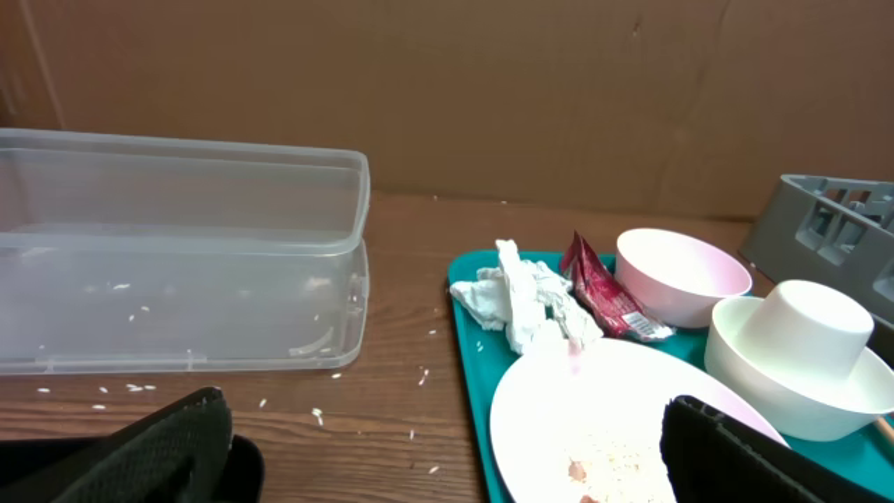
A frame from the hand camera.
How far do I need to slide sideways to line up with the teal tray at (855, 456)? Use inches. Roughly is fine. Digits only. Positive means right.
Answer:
+11
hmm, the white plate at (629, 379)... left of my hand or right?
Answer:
right
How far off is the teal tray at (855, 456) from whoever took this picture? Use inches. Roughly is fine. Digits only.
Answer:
12
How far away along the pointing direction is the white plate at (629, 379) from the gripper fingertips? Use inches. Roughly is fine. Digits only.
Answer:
7
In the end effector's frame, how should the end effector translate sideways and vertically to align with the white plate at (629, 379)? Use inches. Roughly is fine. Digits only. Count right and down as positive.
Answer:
+5, +6
